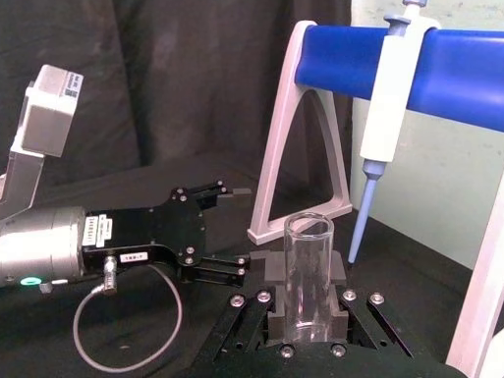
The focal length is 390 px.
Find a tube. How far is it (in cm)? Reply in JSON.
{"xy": [308, 240], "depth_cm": 13.2}
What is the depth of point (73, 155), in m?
0.68
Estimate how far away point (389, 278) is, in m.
0.45
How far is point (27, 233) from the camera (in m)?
0.28
